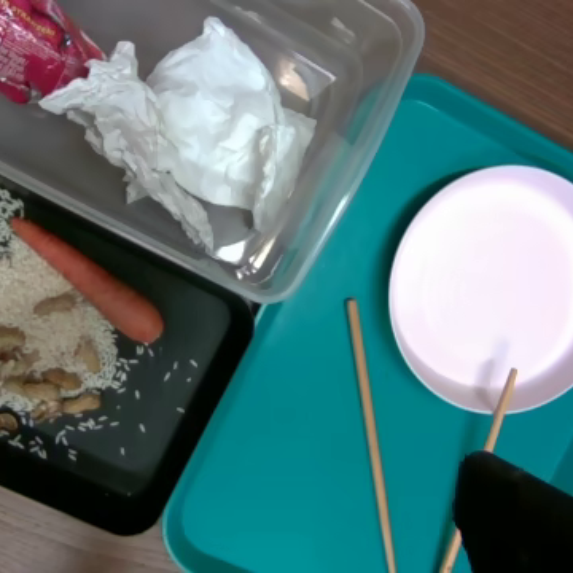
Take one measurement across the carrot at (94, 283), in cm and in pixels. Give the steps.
Actual size ~ 13.0 cm
Edge pixels: (13, 218), (160, 336)
Apparent size = sqrt((160 - 13)**2 + (336 - 218)**2) = 189 px
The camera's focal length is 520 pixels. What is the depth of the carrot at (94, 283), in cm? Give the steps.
Depth = focal length * actual size / apparent size = 520 * 13.0 / 189 = 35.8 cm
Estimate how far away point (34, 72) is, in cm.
34.4
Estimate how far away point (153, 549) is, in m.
0.396
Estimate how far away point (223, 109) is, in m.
0.352
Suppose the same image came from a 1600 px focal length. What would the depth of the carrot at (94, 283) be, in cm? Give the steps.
Depth = focal length * actual size / apparent size = 1600 * 13.0 / 189 = 110.1 cm
